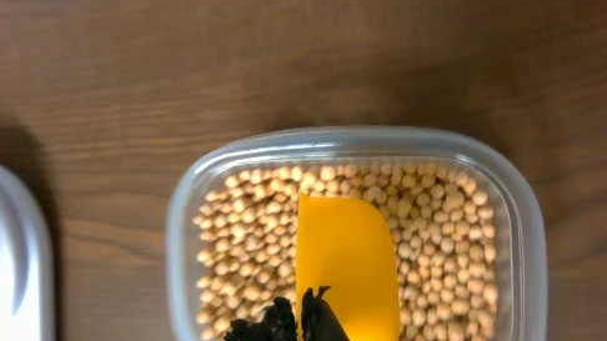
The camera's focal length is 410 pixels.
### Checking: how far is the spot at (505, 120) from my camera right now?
223 mm

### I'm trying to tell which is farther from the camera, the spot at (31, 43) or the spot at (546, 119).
The spot at (31, 43)

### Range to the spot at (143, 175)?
280 mm

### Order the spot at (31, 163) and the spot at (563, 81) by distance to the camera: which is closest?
The spot at (563, 81)

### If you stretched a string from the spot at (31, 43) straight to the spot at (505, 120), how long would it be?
338 mm

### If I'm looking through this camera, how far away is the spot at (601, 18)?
213 mm

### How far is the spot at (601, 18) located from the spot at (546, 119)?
55 mm

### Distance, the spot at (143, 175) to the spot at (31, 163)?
104 mm

